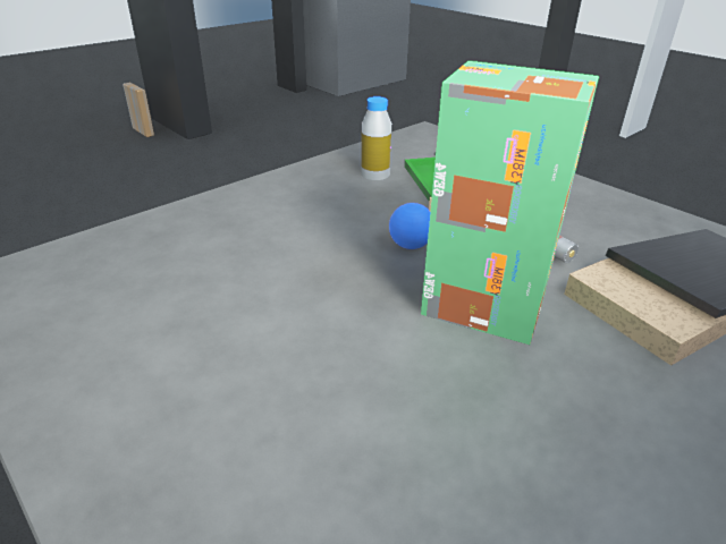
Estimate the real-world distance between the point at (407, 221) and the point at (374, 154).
approximately 22 cm
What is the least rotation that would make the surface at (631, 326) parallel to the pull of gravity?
approximately 0 deg
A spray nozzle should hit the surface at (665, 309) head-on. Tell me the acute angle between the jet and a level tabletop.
approximately 90 deg
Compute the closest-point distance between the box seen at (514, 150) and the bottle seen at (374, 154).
approximately 28 cm
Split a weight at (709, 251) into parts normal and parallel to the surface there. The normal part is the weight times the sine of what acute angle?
approximately 81 deg
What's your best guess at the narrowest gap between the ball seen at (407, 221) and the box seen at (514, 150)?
approximately 5 cm
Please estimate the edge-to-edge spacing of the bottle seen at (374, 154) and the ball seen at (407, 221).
approximately 17 cm
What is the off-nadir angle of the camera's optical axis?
approximately 56 deg
